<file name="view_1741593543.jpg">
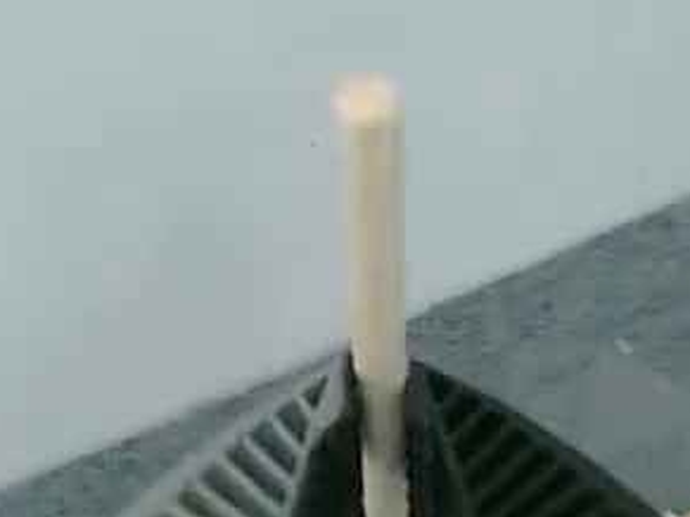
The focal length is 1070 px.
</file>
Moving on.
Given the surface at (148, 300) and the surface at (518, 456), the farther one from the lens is the surface at (148, 300).
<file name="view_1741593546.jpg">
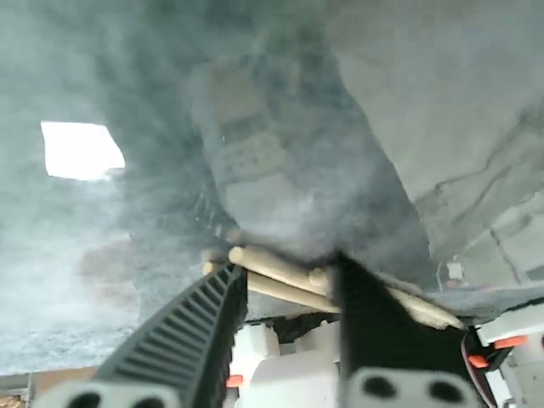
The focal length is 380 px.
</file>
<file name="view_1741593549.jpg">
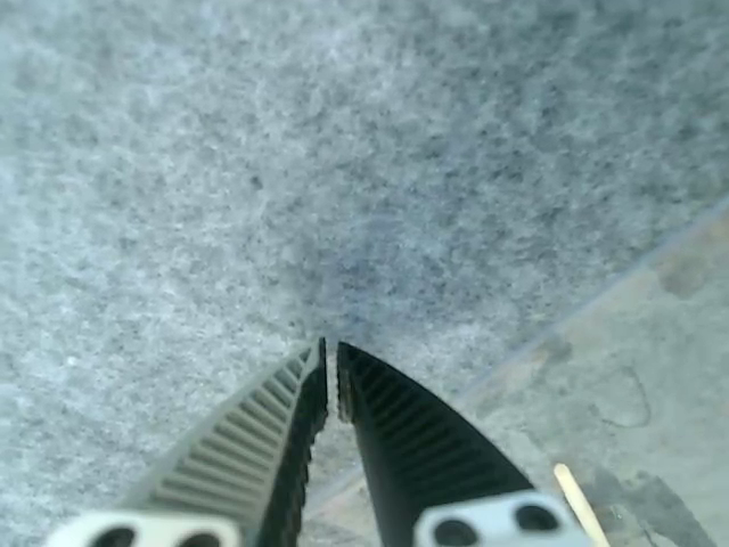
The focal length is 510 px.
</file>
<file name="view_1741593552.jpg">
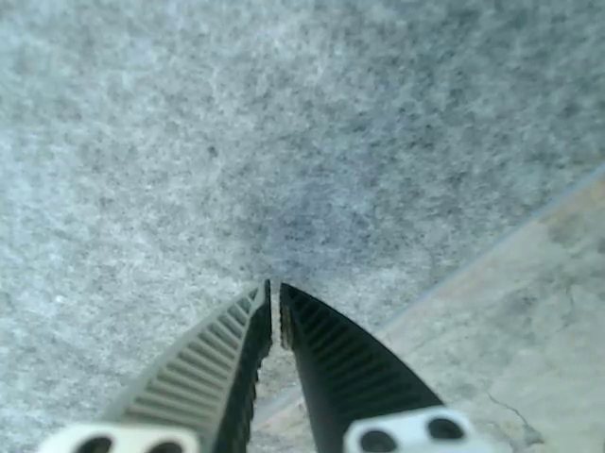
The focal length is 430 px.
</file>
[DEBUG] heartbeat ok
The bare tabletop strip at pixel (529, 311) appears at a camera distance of 141 millimeters.
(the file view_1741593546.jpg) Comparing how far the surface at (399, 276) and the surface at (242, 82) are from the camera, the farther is the surface at (399, 276).
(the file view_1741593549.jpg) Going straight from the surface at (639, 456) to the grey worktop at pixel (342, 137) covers 142 millimeters.
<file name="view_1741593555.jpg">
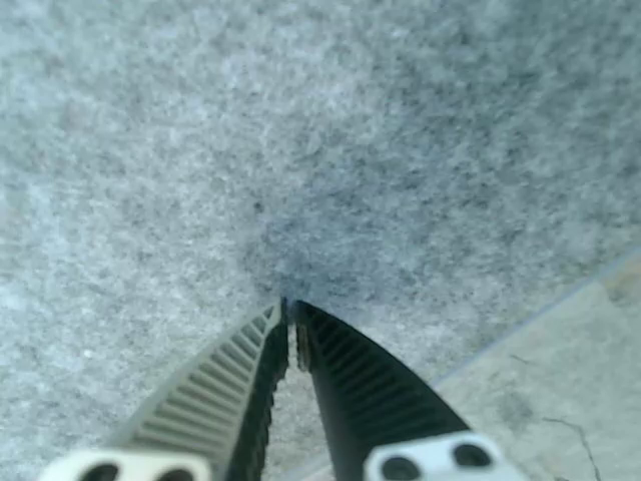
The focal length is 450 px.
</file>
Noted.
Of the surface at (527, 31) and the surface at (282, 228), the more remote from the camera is the surface at (282, 228).
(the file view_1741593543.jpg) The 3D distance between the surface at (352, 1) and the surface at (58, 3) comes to 131 millimeters.
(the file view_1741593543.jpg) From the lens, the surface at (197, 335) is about 535 millimeters away.
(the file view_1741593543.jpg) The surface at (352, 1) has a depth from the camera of 482 millimeters.
